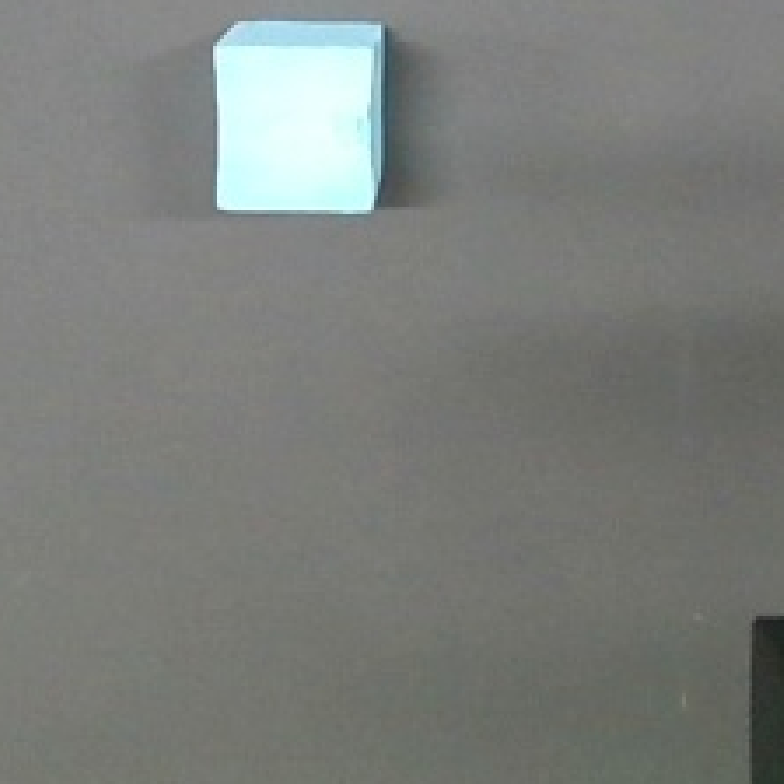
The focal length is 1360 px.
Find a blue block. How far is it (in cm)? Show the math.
Position in the image: (302, 85)
Endpoints: (218, 117), (379, 117)
Span in pixels = 379 - 218 = 161 px
Physical span ~ 5.9 cm
Depth = focal length * physical span / span in pixels = 1360 * 5.9 / 161 = 49.8 cm
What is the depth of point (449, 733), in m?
0.627
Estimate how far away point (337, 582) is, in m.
0.609
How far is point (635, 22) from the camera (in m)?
0.541
